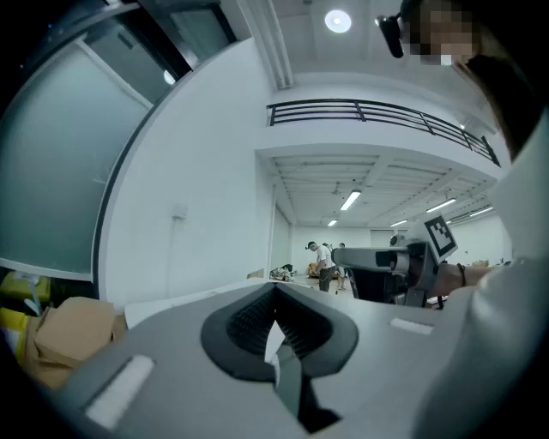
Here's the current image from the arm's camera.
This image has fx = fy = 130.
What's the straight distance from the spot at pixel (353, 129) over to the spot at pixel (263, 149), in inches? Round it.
51 inches
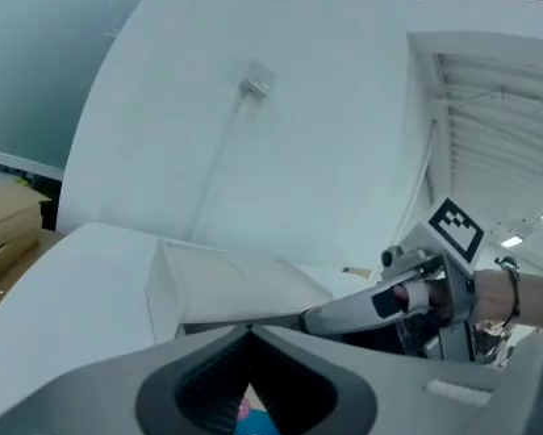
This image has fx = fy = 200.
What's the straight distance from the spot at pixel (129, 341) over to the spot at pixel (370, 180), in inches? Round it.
49 inches
